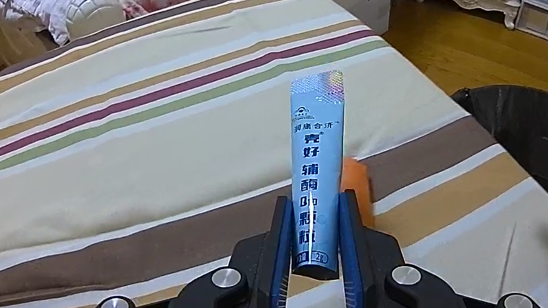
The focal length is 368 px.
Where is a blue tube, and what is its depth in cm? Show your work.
Position in the image: (316, 174)
Endpoints: (291, 174), (341, 174)
Size in the image = 341 - 291 = 50 px
Actual size ≈ 1.7 cm
Distance = focal length · actual size / size in the image = 368 · 1.7 / 50 = 12.5 cm
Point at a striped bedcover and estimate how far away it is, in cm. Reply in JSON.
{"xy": [83, 145], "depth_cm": 22.6}
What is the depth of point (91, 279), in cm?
15.5
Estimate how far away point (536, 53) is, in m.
1.479
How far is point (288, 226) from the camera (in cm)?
10.4
